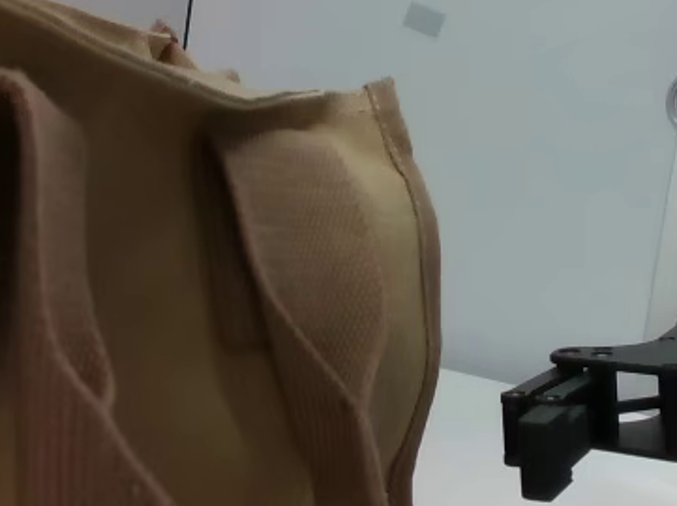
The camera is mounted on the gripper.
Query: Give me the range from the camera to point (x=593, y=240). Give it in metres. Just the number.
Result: 0.893
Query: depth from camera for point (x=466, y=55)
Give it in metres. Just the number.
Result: 0.908
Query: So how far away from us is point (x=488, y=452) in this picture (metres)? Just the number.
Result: 0.714
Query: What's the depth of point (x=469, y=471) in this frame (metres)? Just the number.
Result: 0.671
